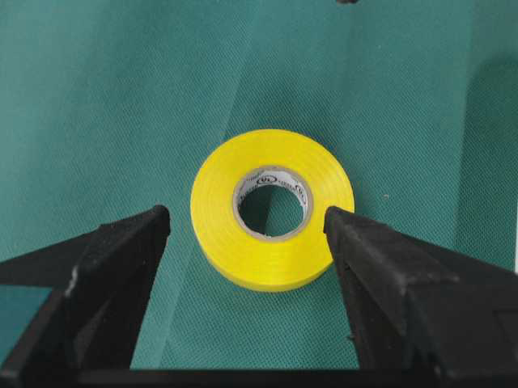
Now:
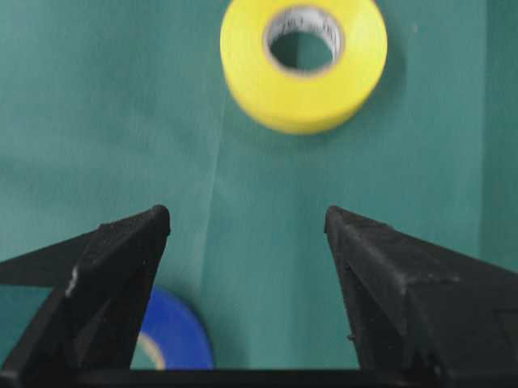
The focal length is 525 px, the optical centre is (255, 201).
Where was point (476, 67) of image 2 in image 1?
[446, 236]
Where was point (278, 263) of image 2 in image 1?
out of view
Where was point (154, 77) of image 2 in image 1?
hidden
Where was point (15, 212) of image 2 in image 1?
out of view
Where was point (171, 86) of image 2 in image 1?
hidden
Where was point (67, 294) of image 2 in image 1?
on the gripper
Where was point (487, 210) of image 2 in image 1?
out of view
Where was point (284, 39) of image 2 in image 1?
[256, 193]
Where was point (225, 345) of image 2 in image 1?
out of view
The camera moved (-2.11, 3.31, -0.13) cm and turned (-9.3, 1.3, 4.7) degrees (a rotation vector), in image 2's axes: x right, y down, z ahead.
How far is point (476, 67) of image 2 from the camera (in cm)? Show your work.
Same point in image 1: (446, 236)
Lens distortion: small
Without the rotation = (446, 236) rotated by (9.3, -1.3, -4.7) degrees = (432, 135)
Parallax in y = 135 − 67 = 68 px
Pixels from centre = 135 − 201 = -66 px
Depth = (focal length × move down − pixels from centre × move ahead) ÷ parallax = (525 × 3.31 − (-66) × (-0.13)) ÷ 68 = (1737.75 − 8.58) ÷ 68 = 1729.17 ÷ 68 = 25.4 cm
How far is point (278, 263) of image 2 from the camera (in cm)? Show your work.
Same point in image 1: out of view, so can't triangulate
Estimated depth ≈ 23.4 cm
